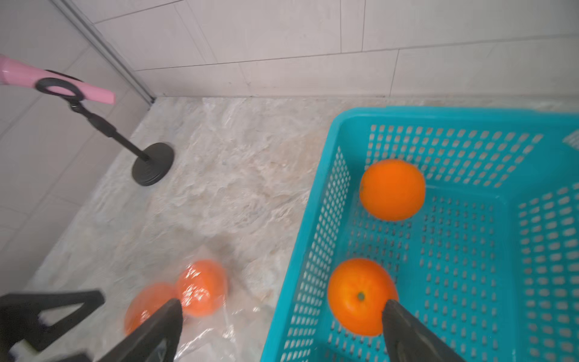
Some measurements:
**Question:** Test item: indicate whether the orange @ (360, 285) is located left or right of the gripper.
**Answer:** right

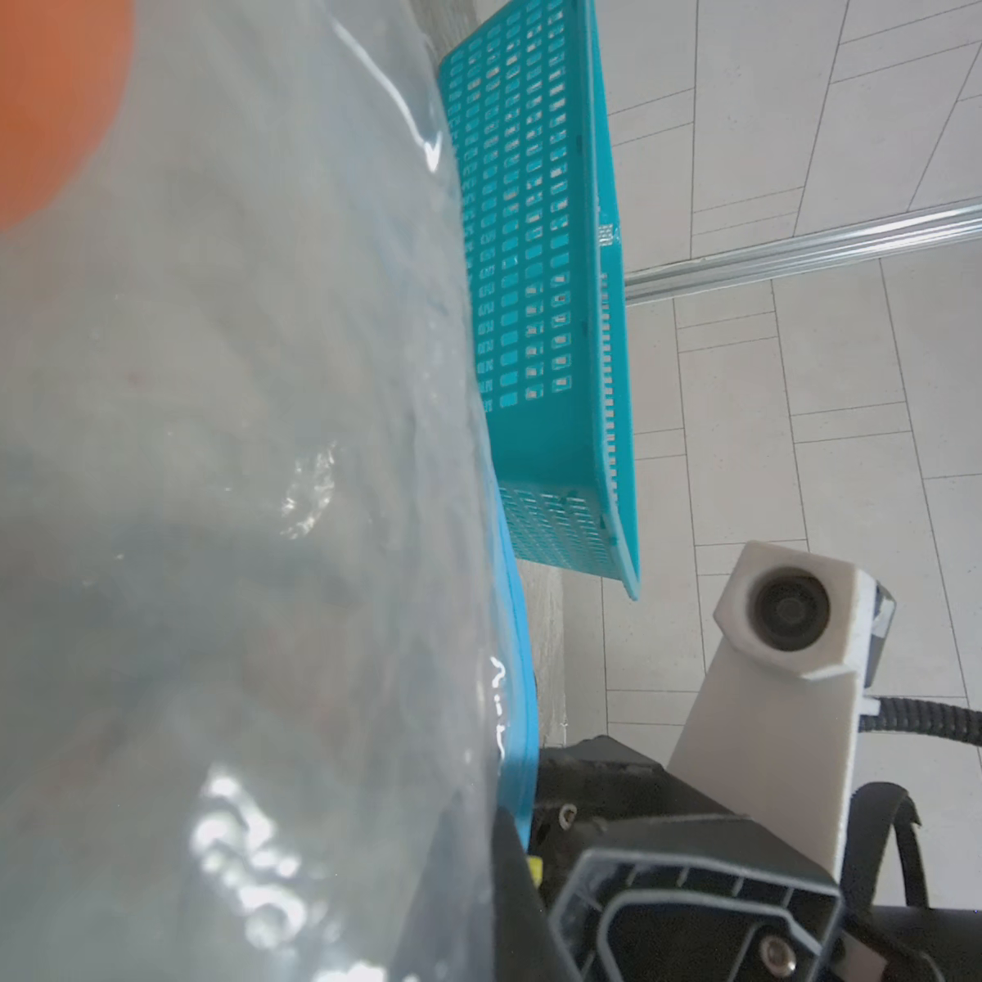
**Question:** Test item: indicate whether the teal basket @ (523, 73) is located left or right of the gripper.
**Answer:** right

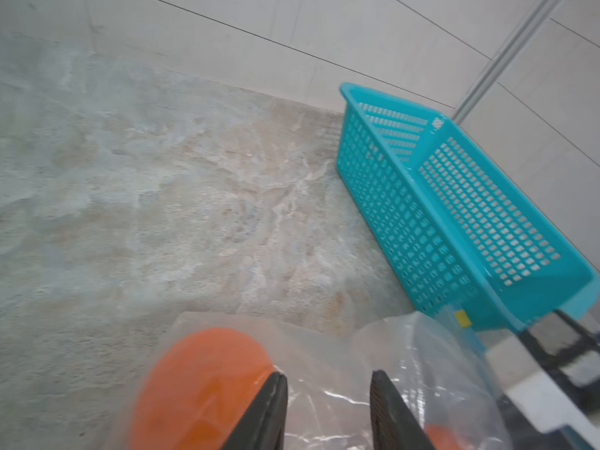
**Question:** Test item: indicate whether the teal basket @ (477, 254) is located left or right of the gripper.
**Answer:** right

